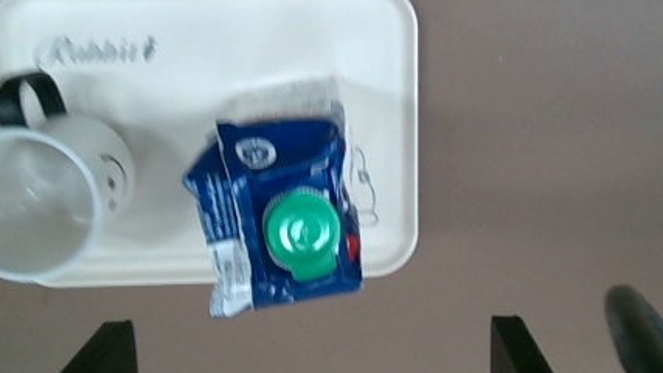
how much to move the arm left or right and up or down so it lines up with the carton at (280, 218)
0.019 m to the left / 0.003 m up
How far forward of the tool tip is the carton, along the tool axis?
0.090 m
